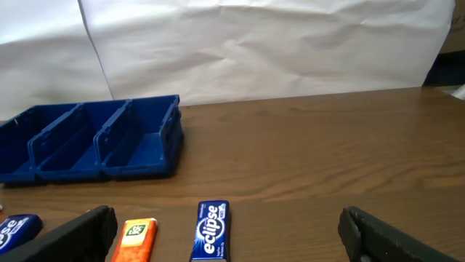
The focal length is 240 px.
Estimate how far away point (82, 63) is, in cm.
54.9
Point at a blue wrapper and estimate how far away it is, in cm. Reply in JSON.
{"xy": [211, 249], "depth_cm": 24.3}
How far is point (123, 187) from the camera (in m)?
0.37
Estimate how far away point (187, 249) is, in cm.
26.9
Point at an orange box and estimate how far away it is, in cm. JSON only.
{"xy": [133, 251], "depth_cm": 25.4}
